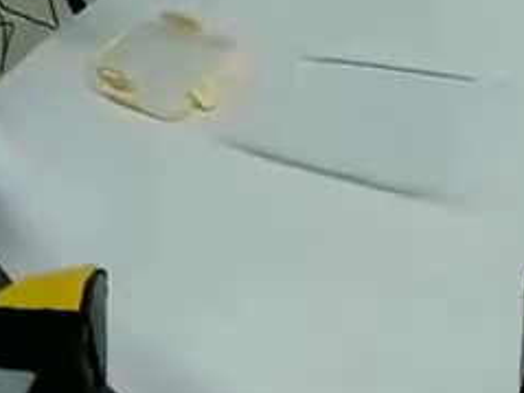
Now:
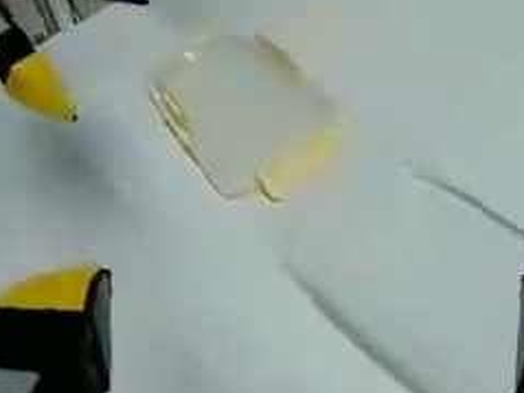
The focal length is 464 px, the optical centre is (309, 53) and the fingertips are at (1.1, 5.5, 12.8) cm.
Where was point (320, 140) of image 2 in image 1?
[231, 63]
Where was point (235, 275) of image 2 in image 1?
[194, 162]
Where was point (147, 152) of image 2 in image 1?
[99, 118]
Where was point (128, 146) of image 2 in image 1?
[83, 120]
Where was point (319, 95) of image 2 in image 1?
[221, 38]
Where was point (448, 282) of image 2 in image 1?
[353, 111]
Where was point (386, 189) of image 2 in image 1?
[290, 76]
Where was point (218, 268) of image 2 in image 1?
[179, 163]
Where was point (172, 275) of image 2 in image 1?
[145, 181]
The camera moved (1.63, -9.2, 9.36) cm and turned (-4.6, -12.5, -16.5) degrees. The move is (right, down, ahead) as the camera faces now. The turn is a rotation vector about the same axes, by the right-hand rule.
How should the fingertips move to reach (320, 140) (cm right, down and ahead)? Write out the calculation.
Match in image 1: (231, 63)
Lens distortion: small
Corrected for the turn = (231, 63) rotated by (4.6, 12.5, 16.5) degrees = (337, 18)
Parallax in y = 18 − 140 = -122 px
Pixels from centre = 18 − 53 = -35 px
Depth = (focal length × move down − pixels from centre × move ahead) / parallax = (464 × (-9.2) − (-35) × 9.36) / (-122) = (-4268.8 − (-327.6)) / (-122) = -3941.2 / (-122) = 32.3 cm
Right of the camera = (x − centre x) × depth / focal length = (320 − 309) × 32.3 / 464 = 0.8 cm
Down from the camera = (y − centre y) × depth / focal length = (140 − 53) × 32.3 / 464 = 6.1 cm
From the fingertips = (right, down, depth) − fingertips = (0.8, 6.1, 32.3) − (1.1, 5.5, 12.8) = (-0.3, 0.6, 19.5) cm
Between the fingers? no
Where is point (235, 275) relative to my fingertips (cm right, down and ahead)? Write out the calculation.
Match in image 1: (194, 162)
Lens distortion: too large to triangulate
Depth ≈ 24.4 cm
Right of the camera ≈ -4.3 cm
Down from the camera ≈ 12.8 cm
From the fingertips = (right, down, depth) − fingertips = (-4.3, 12.8, 24.4) − (1.1, 5.5, 12.8) = (-5.4, 7.3, 11.6) cm
Between the fingers? no
